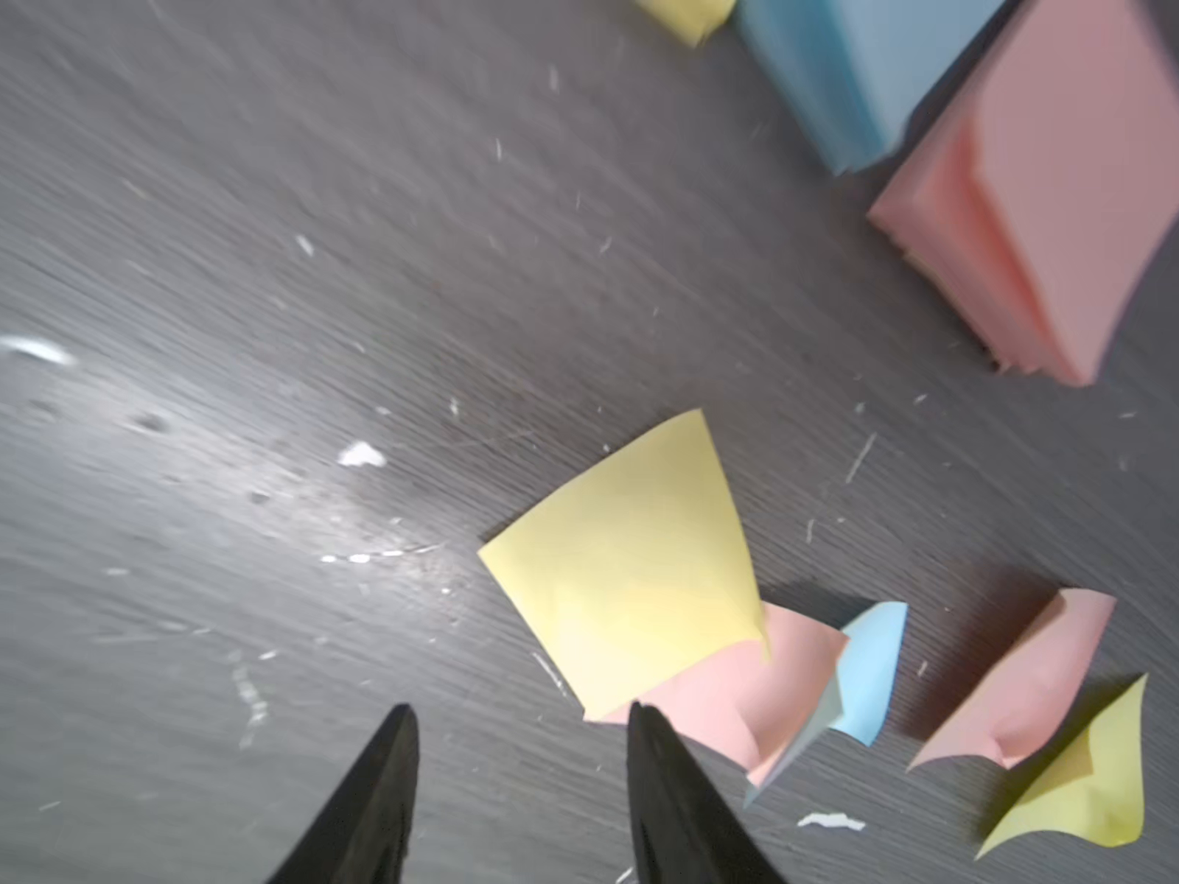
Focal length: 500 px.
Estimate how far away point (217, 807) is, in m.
0.15
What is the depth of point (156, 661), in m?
0.14
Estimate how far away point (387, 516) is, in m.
0.14
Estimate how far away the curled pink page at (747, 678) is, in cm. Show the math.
Physical span ≈ 5.6 cm
Opposite edges: (698, 741), (798, 614)
Apparent span = √((798 − 698)² + (741 − 614)²) = 162 px
Depth = focal length × physical span ÷ apparent span = 500 × 5.6 ÷ 162 = 17.3 cm
